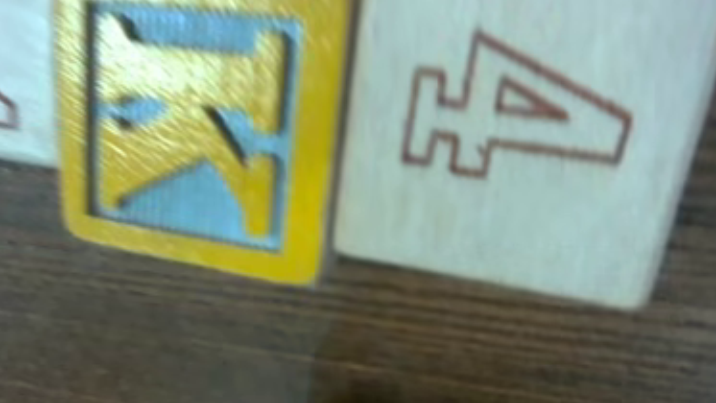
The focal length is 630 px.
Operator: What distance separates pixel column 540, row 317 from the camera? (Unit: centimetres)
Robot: Roughly 8.9 cm from the viewpoint.
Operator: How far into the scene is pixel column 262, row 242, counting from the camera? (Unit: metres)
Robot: It's about 0.061 m away.
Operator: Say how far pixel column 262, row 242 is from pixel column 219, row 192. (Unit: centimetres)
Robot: Close to 0.6 cm.
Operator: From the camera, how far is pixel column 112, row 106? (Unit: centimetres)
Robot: That's 6.1 cm.
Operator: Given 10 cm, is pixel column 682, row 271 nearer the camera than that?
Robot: Yep.
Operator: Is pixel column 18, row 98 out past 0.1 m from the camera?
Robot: Nope.
